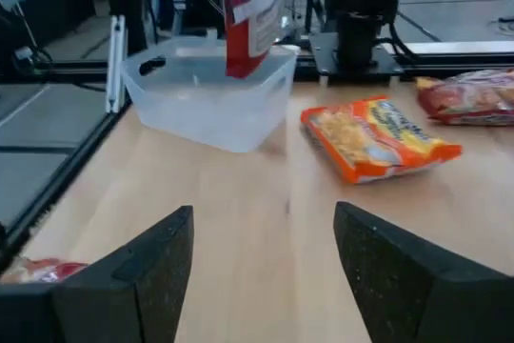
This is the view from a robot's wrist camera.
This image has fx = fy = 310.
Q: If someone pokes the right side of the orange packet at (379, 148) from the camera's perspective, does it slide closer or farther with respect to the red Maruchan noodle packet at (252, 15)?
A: closer
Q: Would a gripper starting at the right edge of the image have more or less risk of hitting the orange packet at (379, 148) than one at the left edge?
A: more
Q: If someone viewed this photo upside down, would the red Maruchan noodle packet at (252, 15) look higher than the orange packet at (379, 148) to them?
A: no
